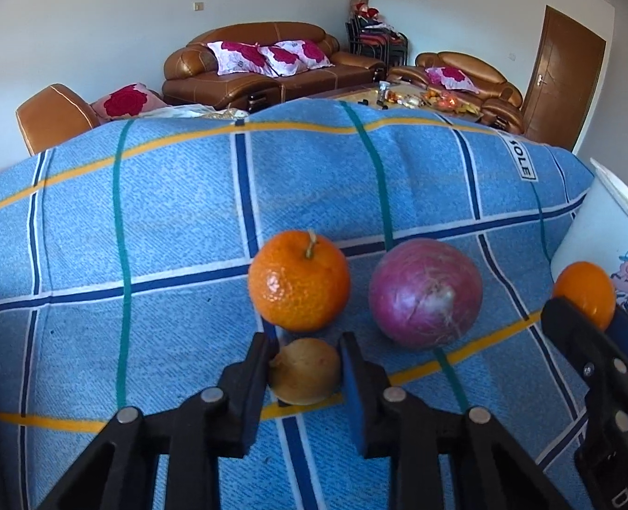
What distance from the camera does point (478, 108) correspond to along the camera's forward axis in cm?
215.9

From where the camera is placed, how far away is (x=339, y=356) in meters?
0.11

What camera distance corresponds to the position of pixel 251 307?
139 millimetres

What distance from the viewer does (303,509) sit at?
0.252ft

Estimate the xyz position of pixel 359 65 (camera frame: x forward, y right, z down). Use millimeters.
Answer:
(2517, 501, -2019)

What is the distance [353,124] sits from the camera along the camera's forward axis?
17.6 cm

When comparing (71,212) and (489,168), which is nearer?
(71,212)

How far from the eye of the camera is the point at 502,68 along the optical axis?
234.2 cm

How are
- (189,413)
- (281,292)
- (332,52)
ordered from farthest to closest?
(332,52), (281,292), (189,413)

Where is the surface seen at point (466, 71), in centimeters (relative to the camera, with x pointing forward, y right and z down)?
(241.2, 175.5, -211.0)

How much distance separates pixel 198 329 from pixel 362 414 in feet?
0.30

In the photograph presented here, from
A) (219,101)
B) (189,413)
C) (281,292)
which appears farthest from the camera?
(219,101)

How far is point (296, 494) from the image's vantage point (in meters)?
0.08

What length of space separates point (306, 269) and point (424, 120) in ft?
0.48

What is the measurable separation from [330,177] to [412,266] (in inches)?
2.94

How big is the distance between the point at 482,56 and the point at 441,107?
7.487 feet

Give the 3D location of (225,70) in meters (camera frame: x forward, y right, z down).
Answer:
(1.647, -0.610, -1.317)

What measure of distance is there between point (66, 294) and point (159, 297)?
70mm

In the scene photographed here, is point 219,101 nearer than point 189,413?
No

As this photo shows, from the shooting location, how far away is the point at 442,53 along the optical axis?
2.55 metres

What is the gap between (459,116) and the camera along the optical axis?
146.6 cm

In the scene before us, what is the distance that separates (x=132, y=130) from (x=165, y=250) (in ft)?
0.28
